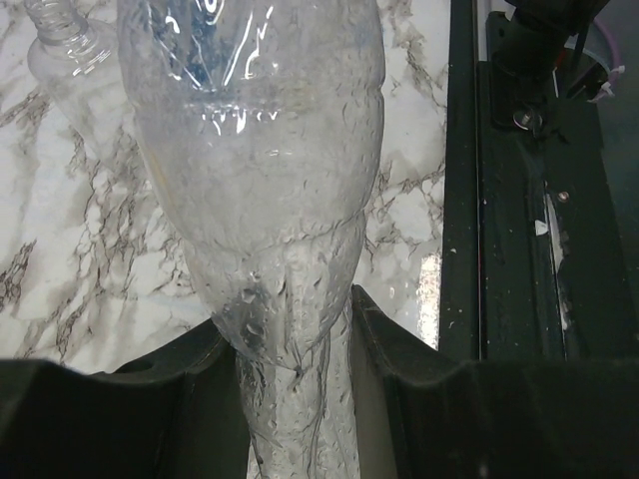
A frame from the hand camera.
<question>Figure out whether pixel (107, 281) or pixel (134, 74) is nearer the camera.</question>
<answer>pixel (134, 74)</answer>
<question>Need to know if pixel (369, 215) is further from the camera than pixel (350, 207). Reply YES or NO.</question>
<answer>YES</answer>
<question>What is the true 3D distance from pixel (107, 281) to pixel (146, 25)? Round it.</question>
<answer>32 centimeters</answer>
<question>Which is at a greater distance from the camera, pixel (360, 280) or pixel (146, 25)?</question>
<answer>pixel (360, 280)</answer>
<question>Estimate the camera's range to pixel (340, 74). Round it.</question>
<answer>8 centimeters</answer>
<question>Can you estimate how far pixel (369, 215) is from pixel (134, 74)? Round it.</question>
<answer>31 centimeters</answer>
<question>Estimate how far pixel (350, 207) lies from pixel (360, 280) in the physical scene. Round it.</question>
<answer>26 centimeters</answer>
